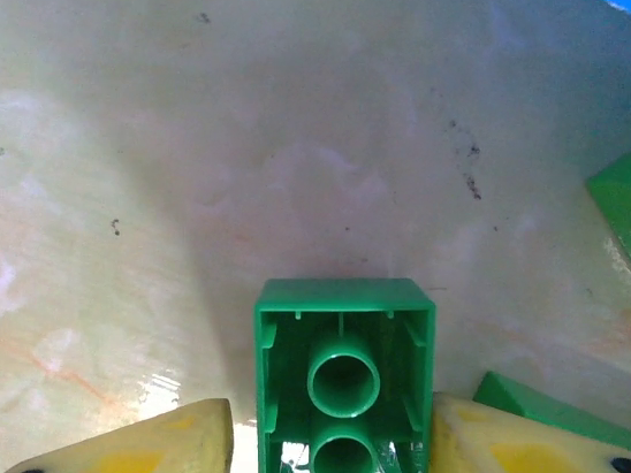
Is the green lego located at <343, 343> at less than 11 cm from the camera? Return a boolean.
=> true
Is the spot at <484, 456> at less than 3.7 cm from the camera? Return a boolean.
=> false
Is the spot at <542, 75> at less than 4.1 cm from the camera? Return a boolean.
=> false
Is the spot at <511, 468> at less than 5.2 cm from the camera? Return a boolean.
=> false
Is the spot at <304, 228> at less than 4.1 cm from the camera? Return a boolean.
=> false
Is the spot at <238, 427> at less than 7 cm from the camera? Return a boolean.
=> false
